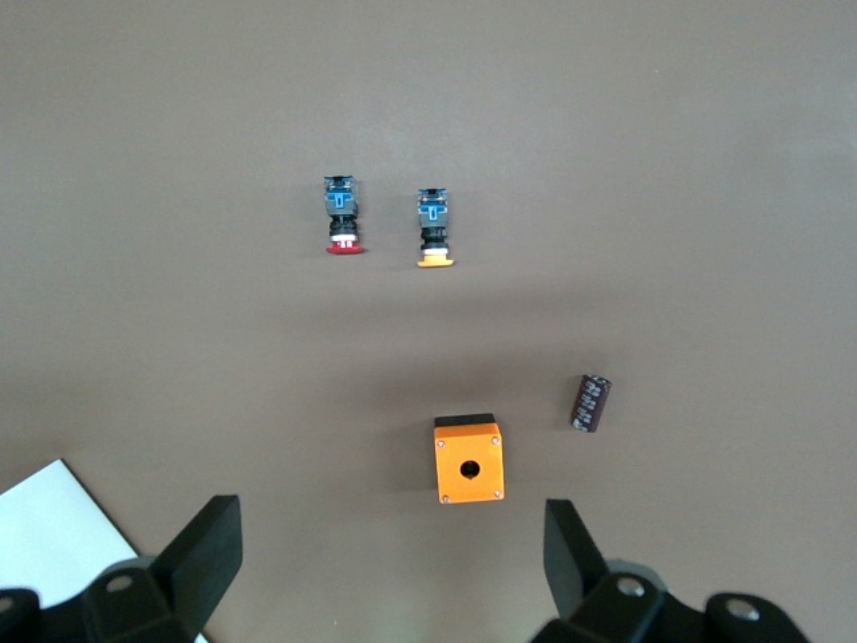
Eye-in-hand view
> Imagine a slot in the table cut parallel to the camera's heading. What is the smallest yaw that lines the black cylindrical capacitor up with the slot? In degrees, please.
about 16 degrees
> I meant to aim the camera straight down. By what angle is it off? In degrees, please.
about 12 degrees
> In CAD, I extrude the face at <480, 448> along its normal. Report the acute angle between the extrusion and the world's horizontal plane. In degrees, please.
about 87 degrees
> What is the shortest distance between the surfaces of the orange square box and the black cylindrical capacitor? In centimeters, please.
about 9.1 centimeters
